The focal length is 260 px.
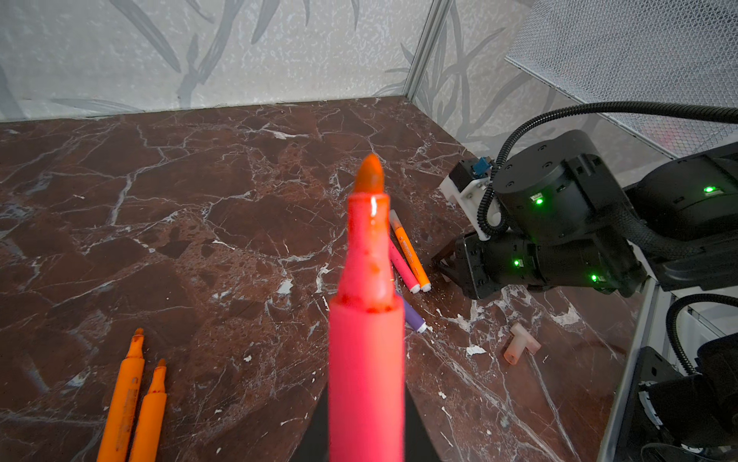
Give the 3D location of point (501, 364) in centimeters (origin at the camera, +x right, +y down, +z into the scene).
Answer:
(16.4, 15.5, 31.8)

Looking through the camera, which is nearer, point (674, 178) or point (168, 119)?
point (674, 178)

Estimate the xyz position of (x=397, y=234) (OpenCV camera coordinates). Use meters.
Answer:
(0.045, 0.006, 0.395)

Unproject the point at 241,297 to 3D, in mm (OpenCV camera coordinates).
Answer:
(-137, 68, 281)

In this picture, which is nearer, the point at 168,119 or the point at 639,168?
the point at 168,119

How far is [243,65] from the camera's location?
496mm

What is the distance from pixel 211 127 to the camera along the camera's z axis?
0.44 metres

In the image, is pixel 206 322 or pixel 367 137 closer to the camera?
pixel 206 322

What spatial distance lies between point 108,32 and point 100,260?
12.61 inches

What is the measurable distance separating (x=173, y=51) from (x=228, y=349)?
1.488 ft

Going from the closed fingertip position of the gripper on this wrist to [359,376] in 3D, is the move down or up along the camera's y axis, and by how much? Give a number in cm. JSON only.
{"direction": "up", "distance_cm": 2.8}

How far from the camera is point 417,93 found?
0.81 m

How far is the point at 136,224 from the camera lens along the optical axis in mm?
298

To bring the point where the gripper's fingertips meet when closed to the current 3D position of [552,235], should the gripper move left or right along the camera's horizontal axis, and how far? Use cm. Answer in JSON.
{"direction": "right", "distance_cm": 14.5}

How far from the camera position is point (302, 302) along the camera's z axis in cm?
29.6

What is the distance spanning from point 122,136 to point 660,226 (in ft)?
1.99

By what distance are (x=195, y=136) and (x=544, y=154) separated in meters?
0.47

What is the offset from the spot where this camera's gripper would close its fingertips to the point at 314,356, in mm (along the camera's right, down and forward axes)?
(-54, 70, 171)

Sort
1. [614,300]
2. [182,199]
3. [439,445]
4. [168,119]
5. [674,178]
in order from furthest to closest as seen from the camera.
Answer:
[614,300] → [168,119] → [182,199] → [439,445] → [674,178]

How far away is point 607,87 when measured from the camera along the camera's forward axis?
0.49 m

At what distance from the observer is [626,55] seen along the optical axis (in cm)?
46.7

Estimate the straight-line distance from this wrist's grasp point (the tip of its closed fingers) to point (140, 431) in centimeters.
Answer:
21.1

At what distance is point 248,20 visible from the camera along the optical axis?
45.8 centimetres

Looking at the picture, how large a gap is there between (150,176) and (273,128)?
0.692ft

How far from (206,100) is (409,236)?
45.0cm

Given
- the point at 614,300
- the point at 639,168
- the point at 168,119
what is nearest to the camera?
the point at 168,119

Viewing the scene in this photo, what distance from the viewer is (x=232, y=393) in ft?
0.75
